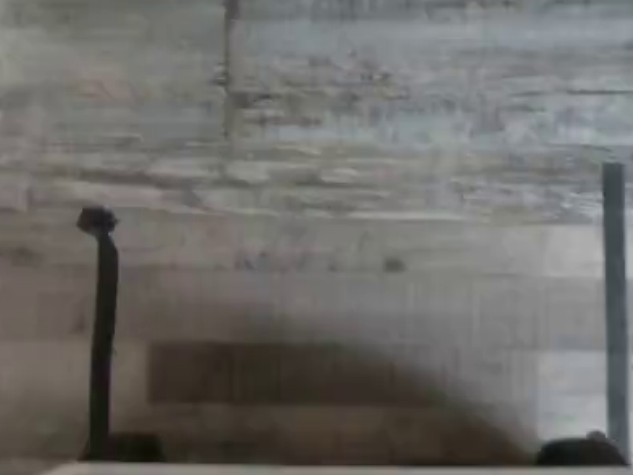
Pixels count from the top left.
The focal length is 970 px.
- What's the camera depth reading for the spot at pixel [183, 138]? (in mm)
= 881
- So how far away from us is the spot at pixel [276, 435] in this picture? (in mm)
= 891
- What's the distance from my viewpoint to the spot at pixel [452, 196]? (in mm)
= 885
